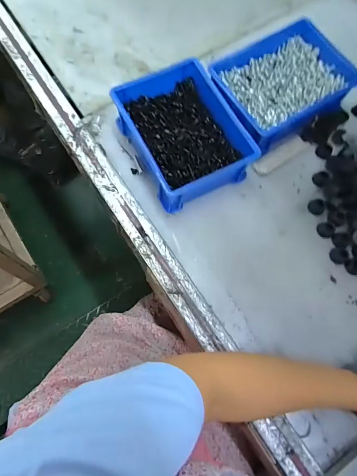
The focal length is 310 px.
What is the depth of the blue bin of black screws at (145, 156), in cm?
46.9
